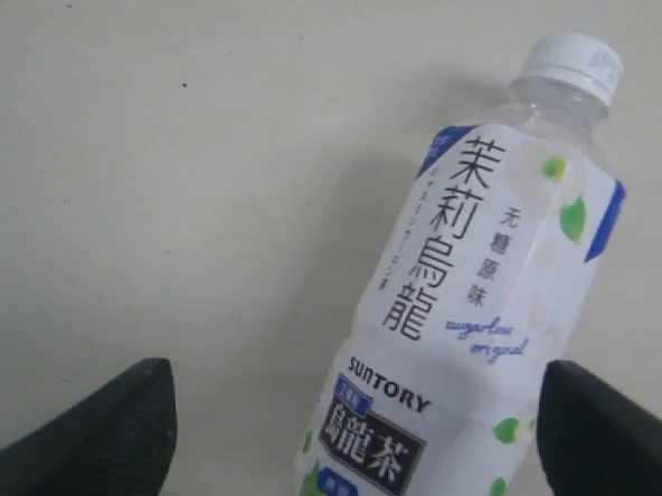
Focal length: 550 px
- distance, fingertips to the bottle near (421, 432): 3 centimetres
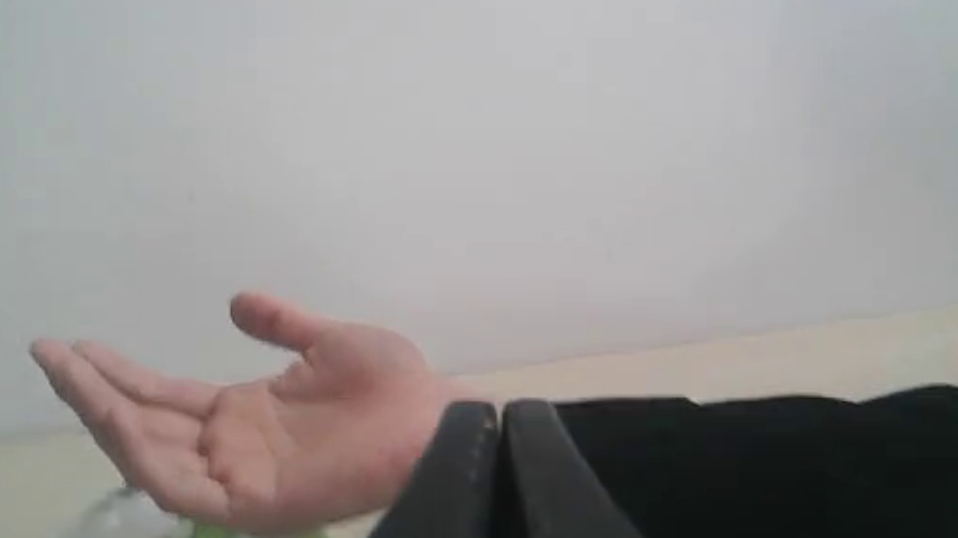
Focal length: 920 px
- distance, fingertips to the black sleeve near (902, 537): 19 centimetres
